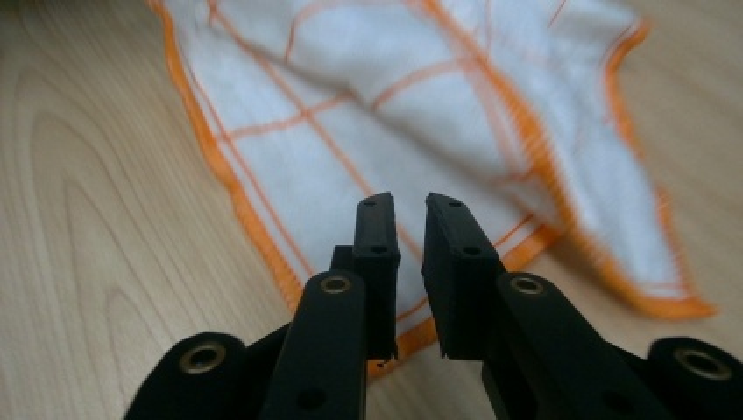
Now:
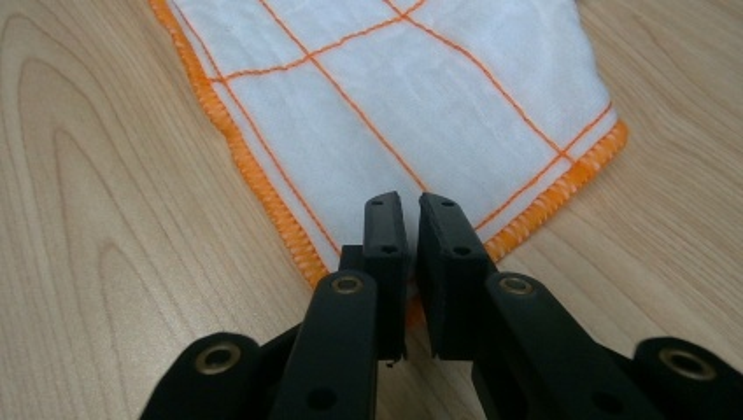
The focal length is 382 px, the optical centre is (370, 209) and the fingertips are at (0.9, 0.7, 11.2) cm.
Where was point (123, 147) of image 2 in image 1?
[129, 199]
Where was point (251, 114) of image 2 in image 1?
[251, 169]
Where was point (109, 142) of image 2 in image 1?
[116, 194]
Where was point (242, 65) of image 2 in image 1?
[244, 122]
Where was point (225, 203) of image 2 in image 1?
[223, 253]
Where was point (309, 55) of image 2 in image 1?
[305, 112]
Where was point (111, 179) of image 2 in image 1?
[118, 229]
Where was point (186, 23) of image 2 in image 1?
[195, 83]
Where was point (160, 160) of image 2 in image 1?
[163, 210]
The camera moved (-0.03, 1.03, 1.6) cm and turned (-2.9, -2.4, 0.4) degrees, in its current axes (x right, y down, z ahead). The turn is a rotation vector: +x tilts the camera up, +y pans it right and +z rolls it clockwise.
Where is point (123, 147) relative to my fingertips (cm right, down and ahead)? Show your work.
Same point in image 1: (129, 199)
Lens distortion: small
Without the rotation = (129, 199) rotated by (2.9, 2.4, -0.4) degrees = (150, 182)
Parallax in y = 182 − 147 = 35 px
Pixels from centre = 182 − 209 = -27 px
Depth = (focal length × move down − pixels from centre × move ahead) / parallax = (382 × 1.03 − (-27) × 1.6) / 35 = (393.46 − (-43.2)) / 35 = 436.66 / 35 = 12.5 cm
Right of the camera = (x − centre x) × depth / focal length = (123 − 370) × 12.5 / 382 = -8.1 cm
Down from the camera = (y − centre y) × depth / focal length = (147 − 209) × 12.5 / 382 = -2.0 cm
From the fingertips = (right, down, depth) − fingertips = (-8.1, -2.0, 12.5) − (0.9, 0.7, 11.2) = (-9.0, -2.7, 1.3) cm
Is that point where the fingertips would close? no
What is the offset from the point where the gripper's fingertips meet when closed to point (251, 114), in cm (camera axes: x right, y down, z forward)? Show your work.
Same point in image 1: (251, 169)
Lens distortion: small
Without the rotation = (251, 169) rotated by (2.9, 2.4, -0.4) degrees = (267, 151)
Parallax in y = 151 − 114 = 37 px
Pixels from centre = 151 − 209 = -58 px
Depth = (focal length × move down − pixels from centre × move ahead) / parallax = (382 × 1.03 − (-58) × 1.6) / 37 = (393.46 − (-92.8)) / 37 = 486.26 / 37 = 13.1 cm
Right of the camera = (x − centre x) × depth / focal length = (251 − 370) × 13.1 / 382 = -4.1 cm
Down from the camera = (y − centre y) × depth / focal length = (114 − 209) × 13.1 / 382 = -3.3 cm
From the fingertips = (right, down, depth) − fingertips = (-4.1, -3.3, 13.1) − (0.9, 0.7, 11.2) = (-5.0, -4.0, 1.9) cm
Is that point where the fingertips would close? no
